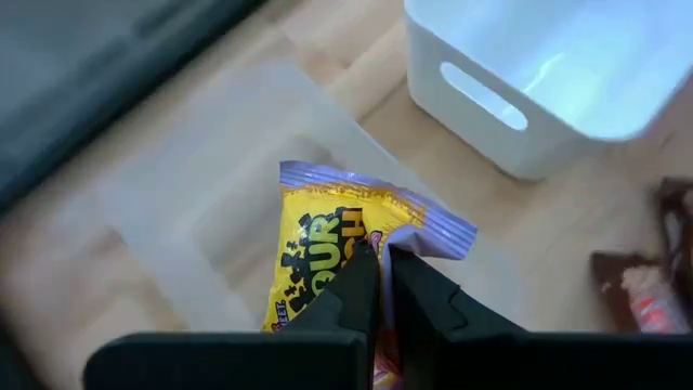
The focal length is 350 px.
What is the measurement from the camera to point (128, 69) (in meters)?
0.264

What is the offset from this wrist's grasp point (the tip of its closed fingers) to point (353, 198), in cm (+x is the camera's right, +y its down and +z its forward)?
(-0.9, -1.9, 0.3)

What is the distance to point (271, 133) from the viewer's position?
25.9cm

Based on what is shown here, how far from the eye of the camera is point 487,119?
20.4 cm

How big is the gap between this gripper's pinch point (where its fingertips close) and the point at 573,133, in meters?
0.118

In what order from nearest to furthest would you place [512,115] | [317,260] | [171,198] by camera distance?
[317,260], [512,115], [171,198]

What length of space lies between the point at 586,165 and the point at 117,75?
347mm

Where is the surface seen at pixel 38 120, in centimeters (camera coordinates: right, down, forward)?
(-23.3, -5.8, 26.0)

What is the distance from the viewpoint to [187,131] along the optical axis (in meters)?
0.263

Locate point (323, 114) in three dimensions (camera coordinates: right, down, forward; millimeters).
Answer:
(-19, -62, 261)

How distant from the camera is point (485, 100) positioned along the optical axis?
206 mm

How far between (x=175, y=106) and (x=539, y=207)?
10.81 inches

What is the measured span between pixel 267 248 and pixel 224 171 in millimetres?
66

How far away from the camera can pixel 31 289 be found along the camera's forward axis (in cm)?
23.5

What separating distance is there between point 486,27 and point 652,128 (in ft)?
0.453

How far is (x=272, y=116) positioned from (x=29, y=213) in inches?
7.42

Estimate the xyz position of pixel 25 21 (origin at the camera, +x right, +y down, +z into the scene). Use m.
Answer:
(-0.270, -0.148, 0.291)

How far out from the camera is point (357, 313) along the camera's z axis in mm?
64

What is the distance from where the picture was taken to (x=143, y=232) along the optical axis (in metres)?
0.242

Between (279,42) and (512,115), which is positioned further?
(279,42)

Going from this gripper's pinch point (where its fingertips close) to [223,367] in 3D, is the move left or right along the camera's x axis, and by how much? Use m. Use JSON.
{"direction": "left", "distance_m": 0.023}

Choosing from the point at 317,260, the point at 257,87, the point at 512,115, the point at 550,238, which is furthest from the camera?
the point at 257,87

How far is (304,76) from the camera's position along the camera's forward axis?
271mm

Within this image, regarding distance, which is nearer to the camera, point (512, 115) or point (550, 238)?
point (512, 115)

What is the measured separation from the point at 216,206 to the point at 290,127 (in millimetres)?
78

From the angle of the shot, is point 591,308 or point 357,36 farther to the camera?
point 357,36

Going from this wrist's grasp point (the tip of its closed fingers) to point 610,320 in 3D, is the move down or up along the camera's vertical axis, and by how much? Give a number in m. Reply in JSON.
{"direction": "down", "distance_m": 0.055}
